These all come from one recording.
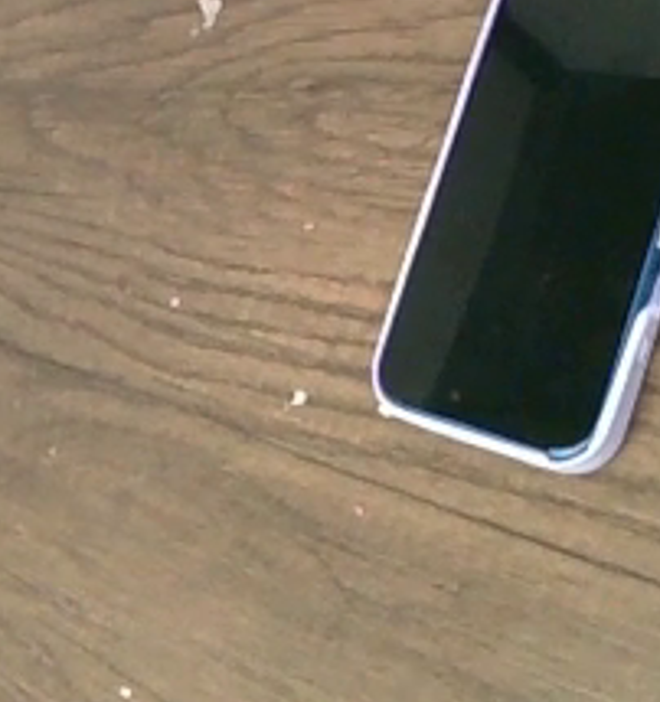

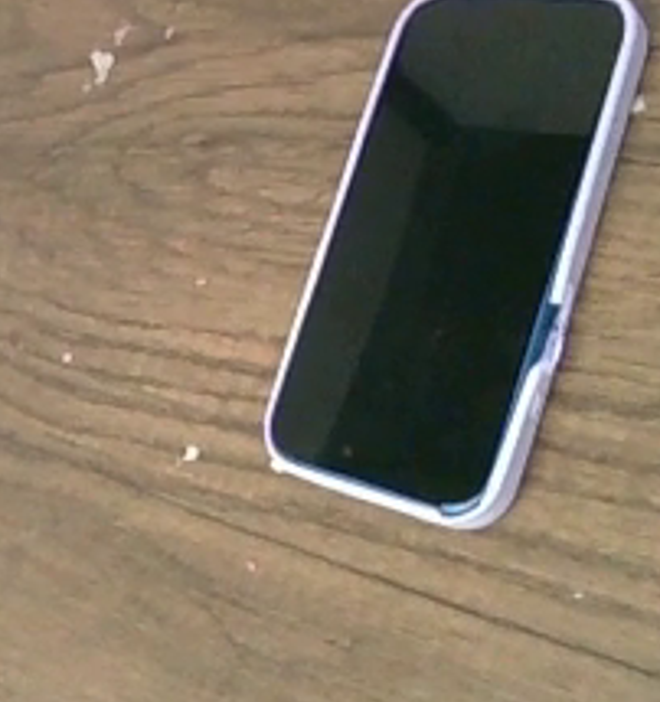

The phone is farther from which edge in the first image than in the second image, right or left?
left
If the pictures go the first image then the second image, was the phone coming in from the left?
no
